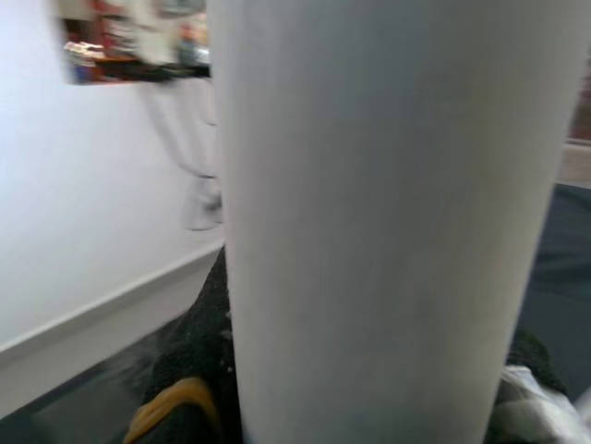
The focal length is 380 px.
Question: depth from camera for pixel (375, 363)
Round it.
Answer: 6 cm

Question: depth from camera for pixel (385, 285)
Round it.
Answer: 5 cm

Question: depth from camera for the leg seen at (388, 222)
Round it.
Answer: 5 cm

Question: depth from camera for pixel (536, 348)
Round it.
Answer: 7 cm

Question: depth from camera for pixel (414, 325)
Round it.
Answer: 5 cm

